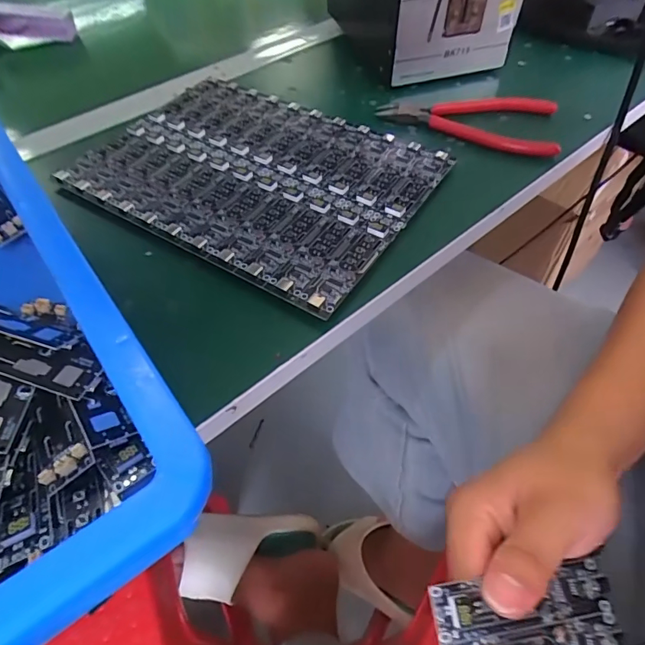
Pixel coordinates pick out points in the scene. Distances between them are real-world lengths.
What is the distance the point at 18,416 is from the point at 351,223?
224 mm

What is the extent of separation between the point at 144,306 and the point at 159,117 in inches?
8.13

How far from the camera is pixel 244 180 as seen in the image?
0.353 metres

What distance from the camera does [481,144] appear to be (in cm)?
38.7

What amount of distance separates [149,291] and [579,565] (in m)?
0.288

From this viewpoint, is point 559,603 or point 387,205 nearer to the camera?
point 559,603

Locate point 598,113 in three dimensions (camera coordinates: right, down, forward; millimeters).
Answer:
(243, -184, 410)

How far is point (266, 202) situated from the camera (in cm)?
33.6

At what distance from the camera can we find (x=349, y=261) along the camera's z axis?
30.0 centimetres

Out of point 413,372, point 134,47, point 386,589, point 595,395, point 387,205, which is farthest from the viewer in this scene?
point 134,47

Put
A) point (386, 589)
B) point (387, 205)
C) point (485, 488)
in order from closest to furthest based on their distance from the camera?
point (485, 488) < point (387, 205) < point (386, 589)

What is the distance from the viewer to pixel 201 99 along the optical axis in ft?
1.410

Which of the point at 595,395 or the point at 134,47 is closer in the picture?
the point at 595,395

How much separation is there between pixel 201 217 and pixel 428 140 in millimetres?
207

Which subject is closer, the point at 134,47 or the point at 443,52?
the point at 443,52

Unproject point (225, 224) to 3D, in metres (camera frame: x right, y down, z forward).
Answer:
(-0.067, -0.068, 0.322)

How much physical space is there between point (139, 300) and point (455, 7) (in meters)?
0.358

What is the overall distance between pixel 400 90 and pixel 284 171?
0.172m

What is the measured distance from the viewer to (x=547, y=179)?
37.3 cm

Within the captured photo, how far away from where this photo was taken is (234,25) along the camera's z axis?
104.6 centimetres

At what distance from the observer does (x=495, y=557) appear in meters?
0.231

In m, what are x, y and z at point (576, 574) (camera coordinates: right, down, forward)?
(0.128, 0.127, 0.235)

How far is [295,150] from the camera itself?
0.375 m
